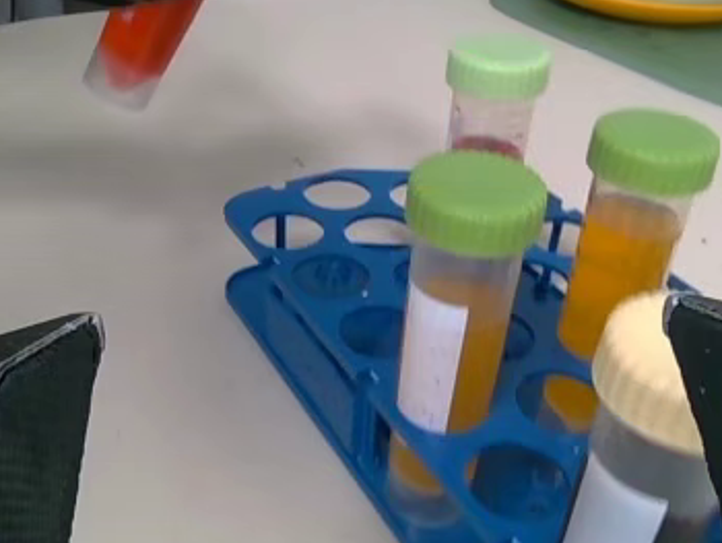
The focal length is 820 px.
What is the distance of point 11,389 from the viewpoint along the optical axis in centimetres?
7.3

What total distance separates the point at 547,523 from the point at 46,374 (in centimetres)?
16.4

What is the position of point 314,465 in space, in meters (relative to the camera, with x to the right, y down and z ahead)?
(-0.016, 0.066, 0.276)

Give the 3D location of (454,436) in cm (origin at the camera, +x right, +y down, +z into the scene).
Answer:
(2.7, 4.7, 23.5)

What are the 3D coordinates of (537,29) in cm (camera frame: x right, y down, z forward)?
(14.4, -19.8, 67.5)

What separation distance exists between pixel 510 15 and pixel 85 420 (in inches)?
26.59

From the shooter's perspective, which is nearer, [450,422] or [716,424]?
[716,424]

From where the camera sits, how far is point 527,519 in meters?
0.220

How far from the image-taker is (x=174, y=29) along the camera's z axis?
31.4cm

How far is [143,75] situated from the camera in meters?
0.329

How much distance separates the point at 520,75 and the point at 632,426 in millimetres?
151

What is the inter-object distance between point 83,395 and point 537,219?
0.136 metres

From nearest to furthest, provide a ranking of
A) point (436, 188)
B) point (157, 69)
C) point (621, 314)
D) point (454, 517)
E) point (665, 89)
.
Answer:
point (621, 314) → point (436, 188) → point (454, 517) → point (157, 69) → point (665, 89)

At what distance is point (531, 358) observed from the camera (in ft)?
0.871

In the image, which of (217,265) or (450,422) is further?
(217,265)

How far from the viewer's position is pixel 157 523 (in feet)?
0.829

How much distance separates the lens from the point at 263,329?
32.6 cm

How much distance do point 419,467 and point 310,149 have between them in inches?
10.21

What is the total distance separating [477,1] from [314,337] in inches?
21.30

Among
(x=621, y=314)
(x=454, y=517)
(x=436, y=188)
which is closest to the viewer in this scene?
(x=621, y=314)

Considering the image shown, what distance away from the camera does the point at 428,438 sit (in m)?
0.234

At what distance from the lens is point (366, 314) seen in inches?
11.02

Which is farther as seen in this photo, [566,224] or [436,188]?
[566,224]
